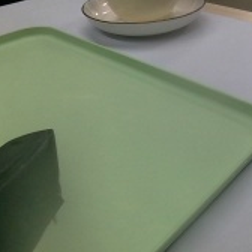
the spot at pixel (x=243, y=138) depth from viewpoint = 252 mm.
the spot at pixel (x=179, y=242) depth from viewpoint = 193 mm.
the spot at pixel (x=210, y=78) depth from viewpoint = 340 mm.
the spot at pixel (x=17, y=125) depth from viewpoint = 307 mm.
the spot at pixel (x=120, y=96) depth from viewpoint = 323 mm.
